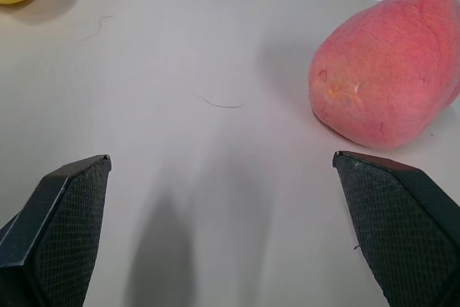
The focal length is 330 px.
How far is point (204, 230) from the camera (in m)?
0.13
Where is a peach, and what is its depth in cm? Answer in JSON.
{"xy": [389, 68], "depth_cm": 13.6}
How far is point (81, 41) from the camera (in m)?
0.20
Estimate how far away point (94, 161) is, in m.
0.09
